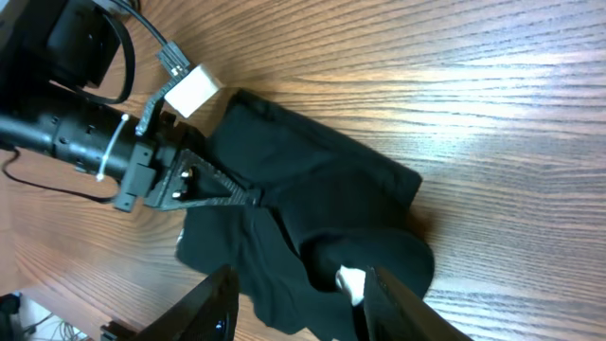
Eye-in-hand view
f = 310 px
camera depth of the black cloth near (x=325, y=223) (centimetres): 26.7
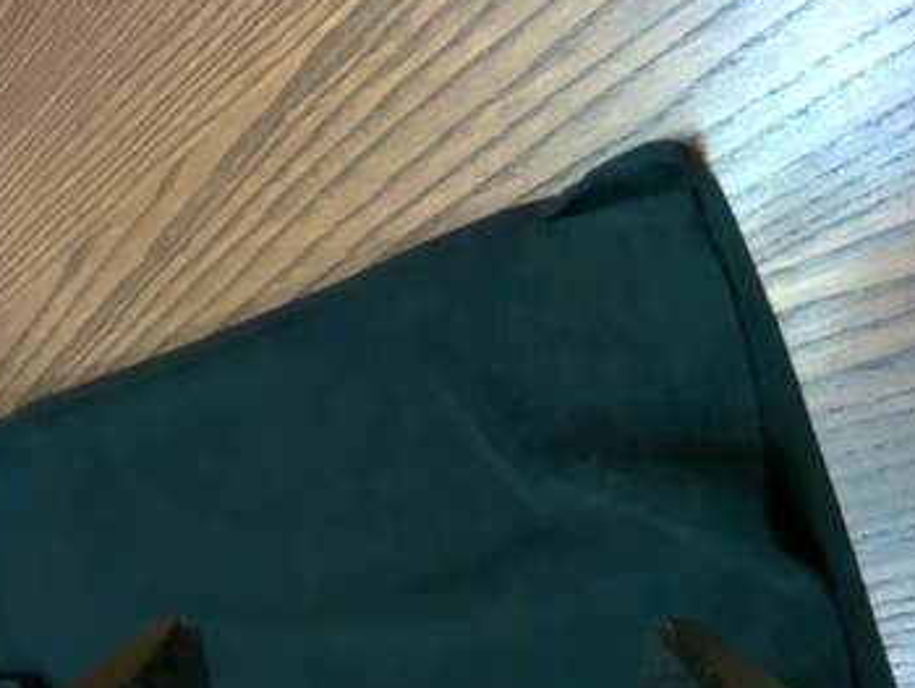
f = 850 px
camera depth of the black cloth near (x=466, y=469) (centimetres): 27.6
